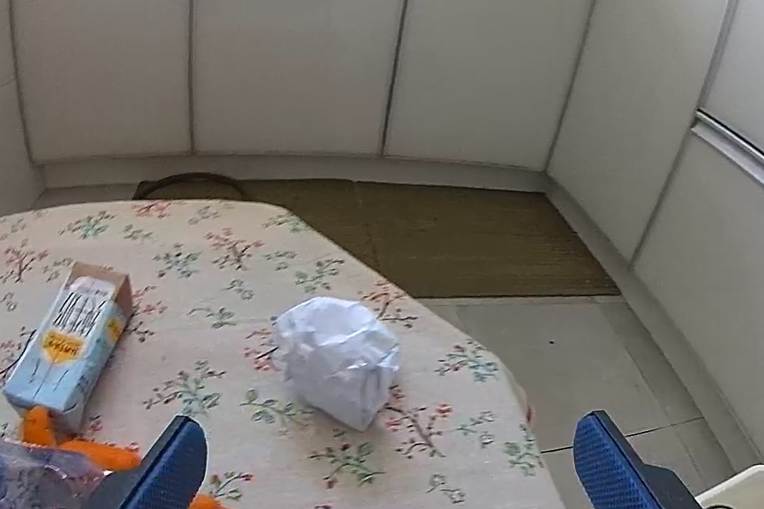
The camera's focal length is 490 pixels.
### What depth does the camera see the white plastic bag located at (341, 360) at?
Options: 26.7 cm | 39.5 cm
26.7 cm

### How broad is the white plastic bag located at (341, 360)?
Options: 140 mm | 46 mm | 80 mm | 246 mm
80 mm

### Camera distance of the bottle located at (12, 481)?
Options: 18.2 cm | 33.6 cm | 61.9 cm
18.2 cm

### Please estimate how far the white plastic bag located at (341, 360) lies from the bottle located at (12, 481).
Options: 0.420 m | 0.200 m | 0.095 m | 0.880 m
0.200 m

